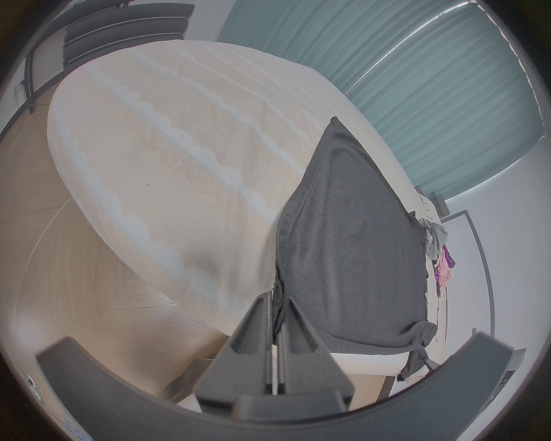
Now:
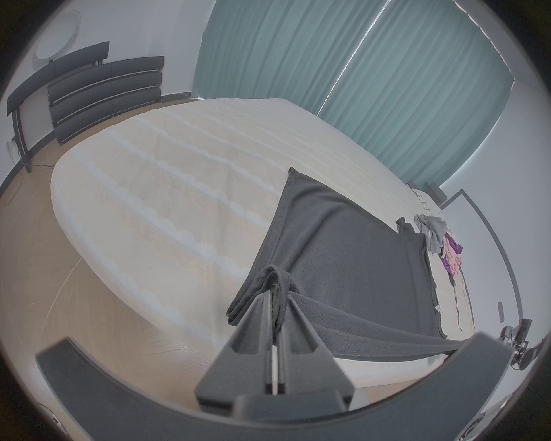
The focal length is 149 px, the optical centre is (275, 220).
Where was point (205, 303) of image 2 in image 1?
[217, 244]
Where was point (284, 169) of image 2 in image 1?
[319, 124]
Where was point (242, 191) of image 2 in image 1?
[276, 128]
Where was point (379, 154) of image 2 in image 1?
[396, 150]
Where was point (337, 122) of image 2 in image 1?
[362, 107]
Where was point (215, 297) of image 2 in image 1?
[233, 239]
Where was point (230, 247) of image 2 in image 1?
[260, 180]
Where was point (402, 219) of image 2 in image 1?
[413, 213]
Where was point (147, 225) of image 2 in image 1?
[155, 132]
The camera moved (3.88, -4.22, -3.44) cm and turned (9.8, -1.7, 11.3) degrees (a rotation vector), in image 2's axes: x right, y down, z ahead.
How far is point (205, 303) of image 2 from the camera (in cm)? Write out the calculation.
In image 1: (217, 244)
Lens distortion: too large to triangulate
Depth ≈ 12.8 cm
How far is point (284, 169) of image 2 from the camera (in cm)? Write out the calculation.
In image 1: (319, 124)
Lens distortion: too large to triangulate
Depth ≈ 32.0 cm
